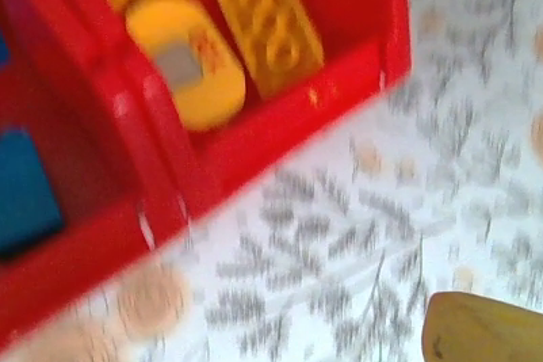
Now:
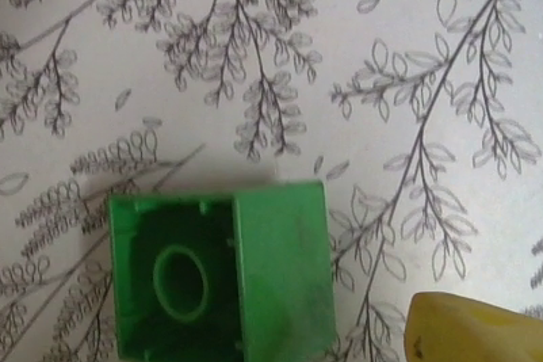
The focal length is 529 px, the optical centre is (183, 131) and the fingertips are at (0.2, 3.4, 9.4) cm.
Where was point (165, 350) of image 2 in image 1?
out of view
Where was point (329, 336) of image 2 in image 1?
out of view
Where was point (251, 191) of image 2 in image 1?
out of view
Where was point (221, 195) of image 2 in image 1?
out of view
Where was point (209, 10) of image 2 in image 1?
[360, 321]
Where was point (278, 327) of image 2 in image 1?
out of view
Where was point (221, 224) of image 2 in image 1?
out of view
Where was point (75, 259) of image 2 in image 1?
out of view
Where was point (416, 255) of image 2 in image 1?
out of view
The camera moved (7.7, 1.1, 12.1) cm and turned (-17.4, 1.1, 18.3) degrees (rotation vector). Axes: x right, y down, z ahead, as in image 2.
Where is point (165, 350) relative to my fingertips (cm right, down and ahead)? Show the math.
Match in image 1: out of view, so can't triangulate
Estimated depth: about 9.4 cm
Right of the camera = (x - centre x) * depth / focal length = (165 - 183) * 9.4 / 529 = -0.3 cm
Down from the camera = (y - centre y) * depth / focal length = (350 - 131) * 9.4 / 529 = 3.9 cm
From the fingertips = (right, down, depth) - fingertips = (-0.3, 3.9, 9.4) - (0.2, 3.4, 9.4) = (-0.5, 0.5, 0.0) cm
Between the fingers? yes
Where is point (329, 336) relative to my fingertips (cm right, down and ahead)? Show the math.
Match in image 1: out of view, so can't triangulate
Estimated depth: about 9.9 cm
Right of the camera = (x - centre x) * depth / focal length = (329 - 183) * 9.9 / 529 = 2.7 cm
Down from the camera = (y - centre y) * depth / focal length = (336 - 131) * 9.9 / 529 = 3.8 cm
From the fingertips = (right, down, depth) - fingertips = (2.7, 3.8, 9.9) - (0.2, 3.4, 9.4) = (2.5, 0.4, 0.5) cm
Between the fingers? maybe
